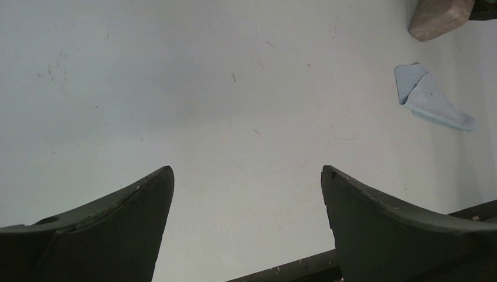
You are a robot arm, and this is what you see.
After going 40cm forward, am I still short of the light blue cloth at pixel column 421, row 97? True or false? false
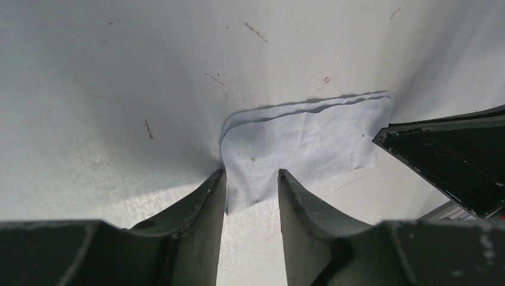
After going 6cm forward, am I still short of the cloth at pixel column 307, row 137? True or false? false
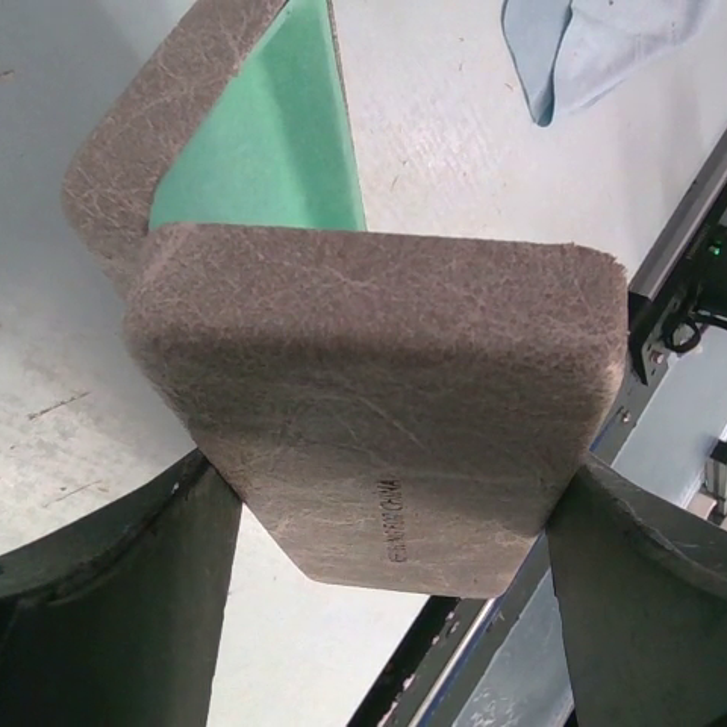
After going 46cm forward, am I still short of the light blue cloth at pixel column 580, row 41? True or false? false
